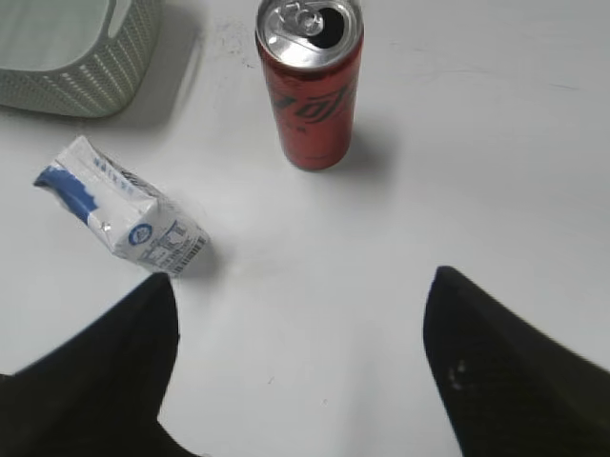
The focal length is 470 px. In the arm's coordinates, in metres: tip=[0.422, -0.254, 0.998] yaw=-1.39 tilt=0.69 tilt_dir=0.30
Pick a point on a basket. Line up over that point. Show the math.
Basket: pixel (51, 38)
Spot straight below the gripper: (327, 323)
Offset right in the picture ≈ -0.227 m
Offset up in the picture ≈ 0.239 m
Picture right, in the arm's axes = (cos(yaw), sin(yaw)) = (cos(-1.39), sin(-1.39)) = (0.180, -0.984)
Picture up, in the arm's axes = (-sin(yaw), cos(yaw)) = (0.984, 0.180)
Move = offset right × picture right + offset up × picture up = -0.227 × (0.180, -0.984) + 0.239 × (0.984, 0.180) = (0.194, 0.266) m
Target = tip + move = (0.422, -0.254) + (0.194, 0.266) = (0.616, 0.012) m
Length of the move = √(0.194² + 0.266²) = 0.329 m
Already lined up (within 0.02 m)? 0.329 ≥ 0.02, so no
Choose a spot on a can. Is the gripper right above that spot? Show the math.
Can: pixel (310, 40)
Spot straight below the gripper: (327, 323)
Offset right in the picture ≈ -0.001 m
Offset up in the picture ≈ 0.133 m
Picture right, in the arm's axes = (cos(yaw), sin(yaw)) = (cos(-1.39), sin(-1.39)) = (0.180, -0.984)
Picture up, in the arm's axes = (-sin(yaw), cos(yaw)) = (0.984, 0.180)
Move = offset right × picture right + offset up × picture up = -0.001 × (0.180, -0.984) + 0.133 × (0.984, 0.180) = (0.131, 0.025) m
Target = tip + move = (0.422, -0.254) + (0.131, 0.025) = (0.553, -0.229) m
Length of the move = √(0.131² + 0.025²) = 0.133 m
Lined up (within 0.02 m)? 0.133 ≥ 0.02, so no
